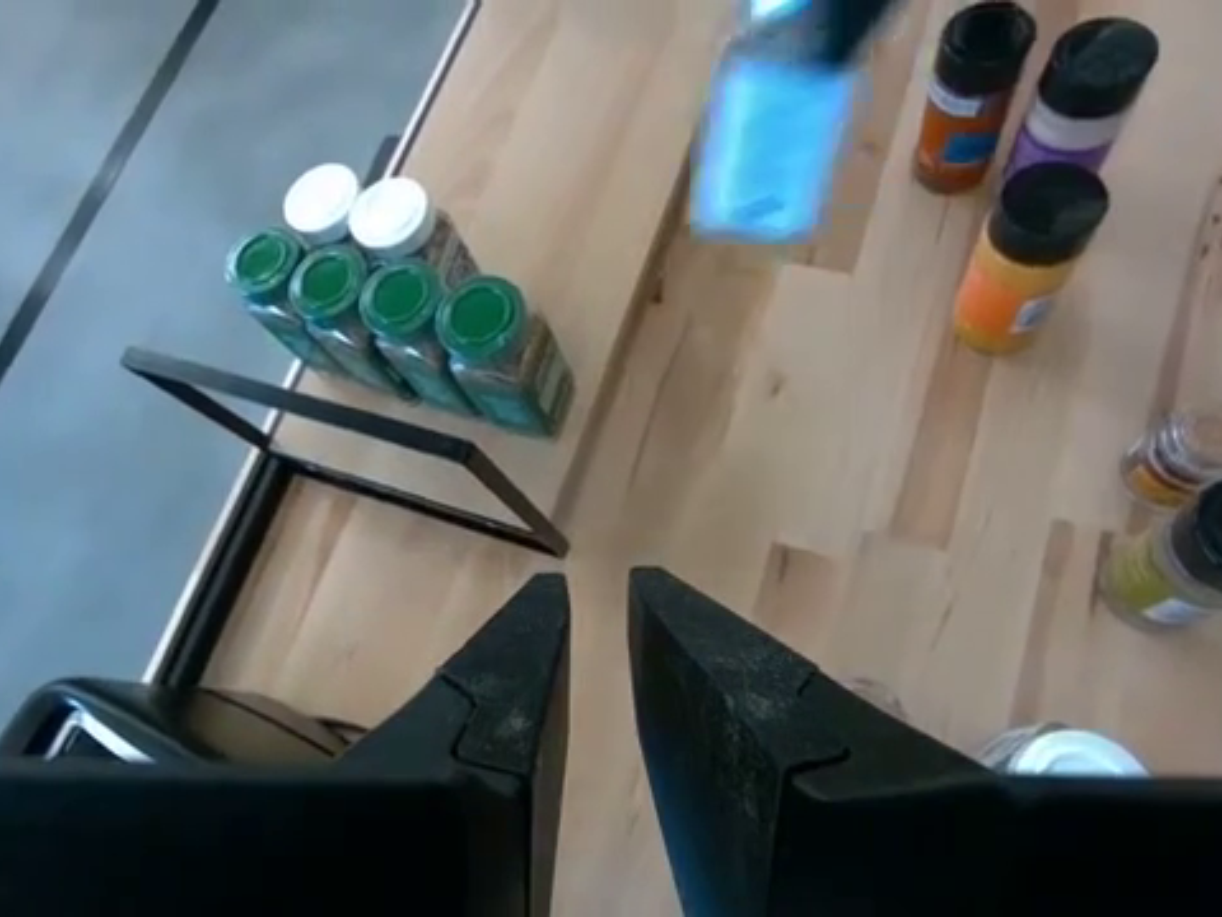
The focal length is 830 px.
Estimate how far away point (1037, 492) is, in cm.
43.6
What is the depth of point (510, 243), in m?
0.534
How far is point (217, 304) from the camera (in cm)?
169.7
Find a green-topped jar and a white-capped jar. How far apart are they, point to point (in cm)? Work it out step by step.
Green-topped jar: at (510, 368), depth ≈ 39.9 cm
White-capped jar: at (400, 227), depth ≈ 42.4 cm
Gap across the image ≈ 9.4 cm
Depth gap = 42.4 - 39.9 = 2.5 cm
Distance = √(gap across the image² + depth gap²) = √(9.4² + 2.5²) = 9.7 cm
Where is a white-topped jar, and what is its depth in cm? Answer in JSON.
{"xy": [316, 207], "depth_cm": 44.6}
